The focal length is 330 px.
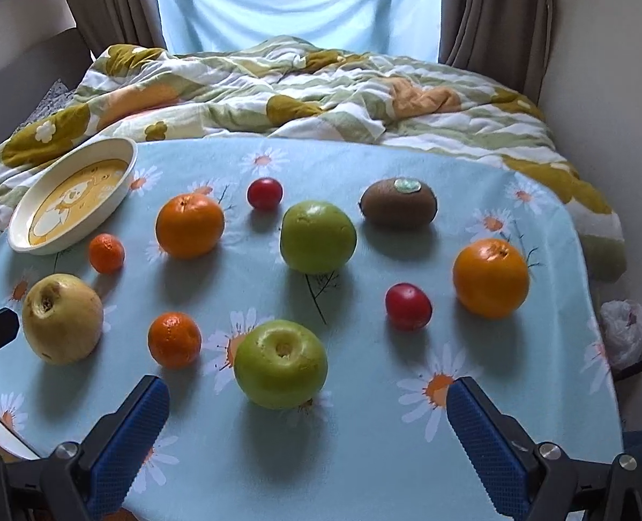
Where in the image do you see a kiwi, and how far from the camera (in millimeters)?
[398, 203], 256 millimeters

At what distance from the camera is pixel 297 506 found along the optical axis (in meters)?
0.149

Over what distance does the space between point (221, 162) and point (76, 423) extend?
30.2cm

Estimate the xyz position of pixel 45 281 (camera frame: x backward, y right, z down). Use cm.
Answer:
(-18.3, -20.6, 1.1)

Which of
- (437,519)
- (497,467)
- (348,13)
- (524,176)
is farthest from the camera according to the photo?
(348,13)

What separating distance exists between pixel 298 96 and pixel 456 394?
92.8cm

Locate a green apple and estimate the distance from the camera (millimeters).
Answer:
(281, 364), 160 millimeters

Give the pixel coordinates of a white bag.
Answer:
[626, 329]

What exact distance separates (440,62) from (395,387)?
1476mm

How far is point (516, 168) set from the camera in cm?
54.7

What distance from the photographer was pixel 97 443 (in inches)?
2.40

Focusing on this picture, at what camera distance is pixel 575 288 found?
20.2cm

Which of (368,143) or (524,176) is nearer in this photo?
(524,176)

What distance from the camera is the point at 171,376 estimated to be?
20.1cm

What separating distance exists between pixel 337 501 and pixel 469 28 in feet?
4.805

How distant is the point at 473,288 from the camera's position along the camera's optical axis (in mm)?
203

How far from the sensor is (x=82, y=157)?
0.362 metres

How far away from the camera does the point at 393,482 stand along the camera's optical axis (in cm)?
15.7

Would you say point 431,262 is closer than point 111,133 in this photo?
Yes

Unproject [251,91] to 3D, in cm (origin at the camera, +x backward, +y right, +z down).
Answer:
(-80.7, -18.3, -46.9)
